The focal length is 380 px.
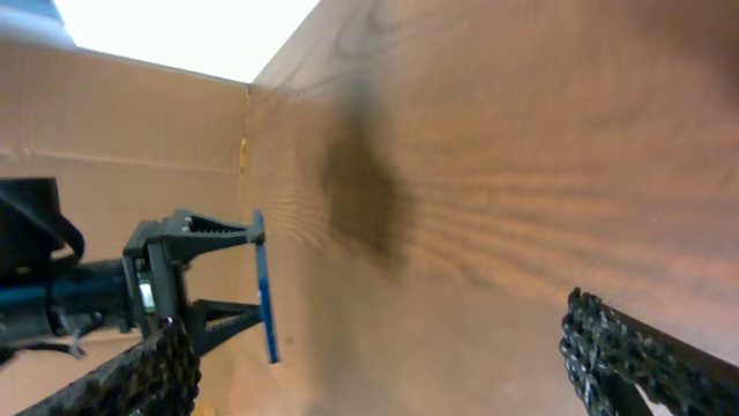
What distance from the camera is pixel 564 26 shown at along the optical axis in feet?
0.650

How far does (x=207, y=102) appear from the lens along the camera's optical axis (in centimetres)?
88.2

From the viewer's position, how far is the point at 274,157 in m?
0.681

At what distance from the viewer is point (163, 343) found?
0.276 ft

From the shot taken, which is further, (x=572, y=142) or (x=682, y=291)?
(x=572, y=142)

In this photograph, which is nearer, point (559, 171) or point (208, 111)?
point (559, 171)

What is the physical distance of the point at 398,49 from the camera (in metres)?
0.338

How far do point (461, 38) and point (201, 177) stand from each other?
763 millimetres

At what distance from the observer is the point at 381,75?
363 mm

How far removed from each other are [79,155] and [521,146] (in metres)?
0.881

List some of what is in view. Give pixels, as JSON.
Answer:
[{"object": "phone", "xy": [268, 322]}]

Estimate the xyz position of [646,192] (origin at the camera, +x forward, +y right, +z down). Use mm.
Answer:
(161, 121, -6)

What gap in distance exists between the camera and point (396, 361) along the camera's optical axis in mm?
315

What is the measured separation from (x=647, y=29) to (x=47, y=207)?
0.385 metres

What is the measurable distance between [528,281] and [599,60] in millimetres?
119

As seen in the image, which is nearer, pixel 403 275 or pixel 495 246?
pixel 495 246

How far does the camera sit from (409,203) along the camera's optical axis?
0.311 m

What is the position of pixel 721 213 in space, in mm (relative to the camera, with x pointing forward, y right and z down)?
(139, 133, 3)
